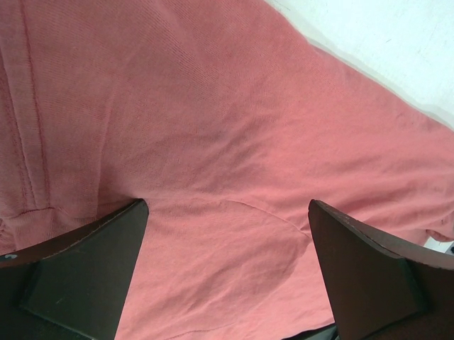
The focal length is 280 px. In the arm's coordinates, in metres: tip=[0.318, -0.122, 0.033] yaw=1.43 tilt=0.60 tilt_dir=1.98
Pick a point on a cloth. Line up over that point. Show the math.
Cloth: at (197, 108)
Spot straight below the gripper: (200, 186)
Gap right in the image: about 0.001 m
Gap up in the image: about 0.049 m
Image right, in the arm's axes = (cos(yaw), sin(yaw)) = (cos(1.43), sin(1.43)) = (0.140, 0.990)
Image up, in the arm's axes = (-sin(yaw), cos(yaw)) = (-0.990, 0.140)
Move = gap right * image right + gap up * image up = 0.001 * (0.140, 0.990) + 0.049 * (-0.990, 0.140) = (-0.048, 0.008) m
Goal = tip + move = (0.318, -0.122) + (-0.048, 0.008) = (0.270, -0.114) m
Length of the move = sqrt((-0.048)^2 + 0.008^2) = 0.049 m
Lined up before moving (within 0.02 m)? 0.049 >= 0.02, so no
